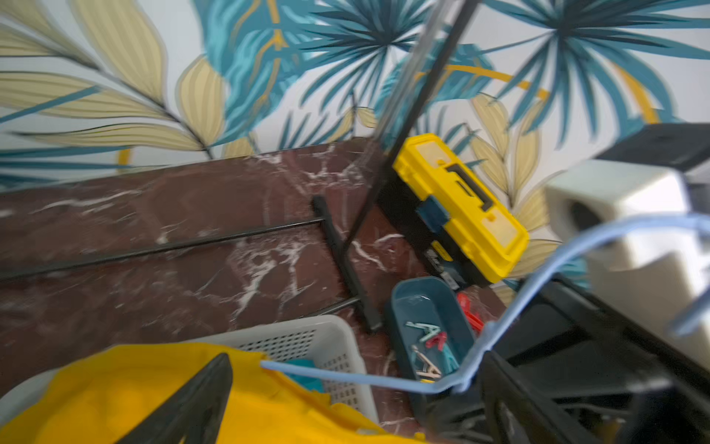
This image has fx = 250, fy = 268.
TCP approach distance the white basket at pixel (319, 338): 20 centimeters
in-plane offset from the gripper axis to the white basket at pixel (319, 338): 5 centimeters left, 23 centimeters down
